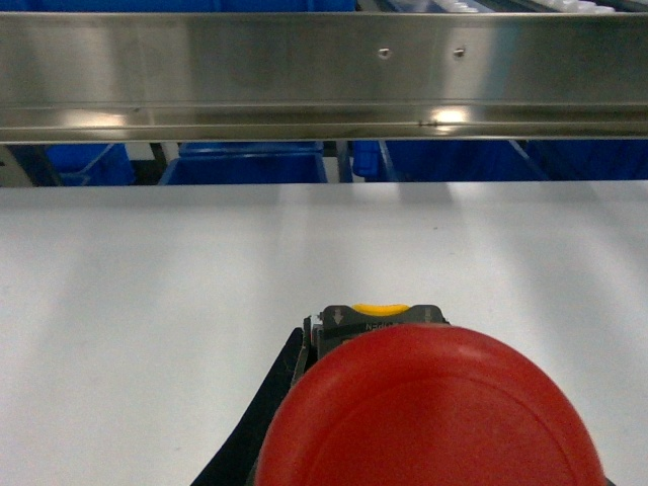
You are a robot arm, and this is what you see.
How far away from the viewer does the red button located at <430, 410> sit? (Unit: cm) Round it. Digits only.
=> 6
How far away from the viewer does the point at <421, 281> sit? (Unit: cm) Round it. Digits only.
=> 36
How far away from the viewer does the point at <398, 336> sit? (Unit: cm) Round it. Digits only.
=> 7
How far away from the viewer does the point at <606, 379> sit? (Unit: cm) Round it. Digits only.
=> 31
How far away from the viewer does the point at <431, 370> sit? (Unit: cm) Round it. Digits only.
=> 7
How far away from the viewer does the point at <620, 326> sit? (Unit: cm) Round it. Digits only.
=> 34
